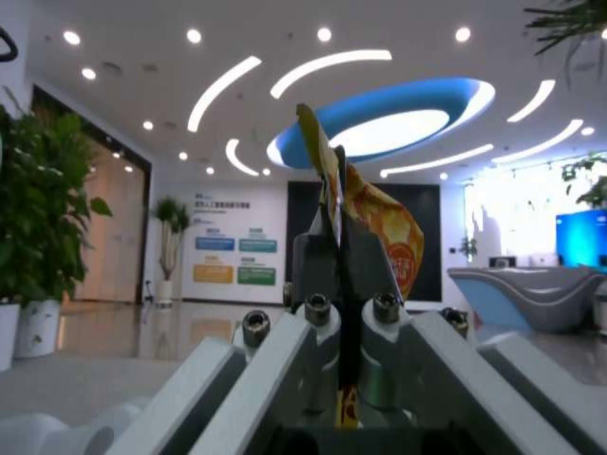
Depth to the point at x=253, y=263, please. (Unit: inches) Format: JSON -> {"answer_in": 265.7}
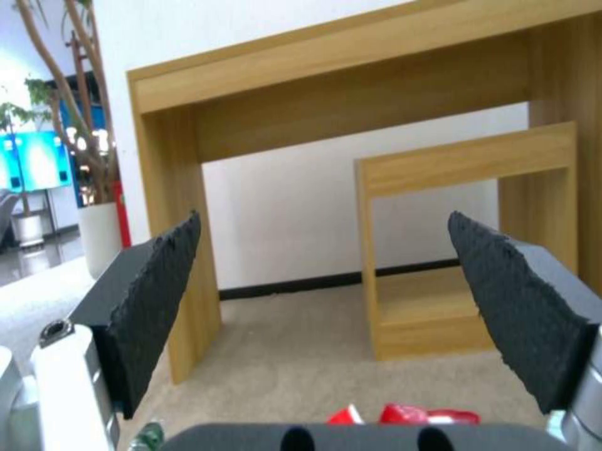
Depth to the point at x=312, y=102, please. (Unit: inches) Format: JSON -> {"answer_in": 44.8}
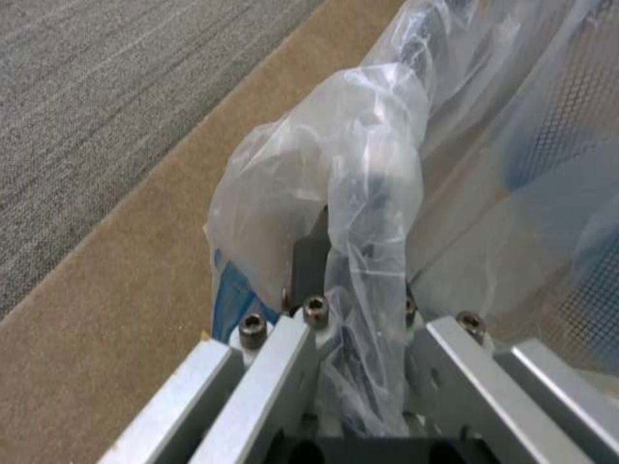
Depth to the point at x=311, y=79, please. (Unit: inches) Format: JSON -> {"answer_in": 25.8}
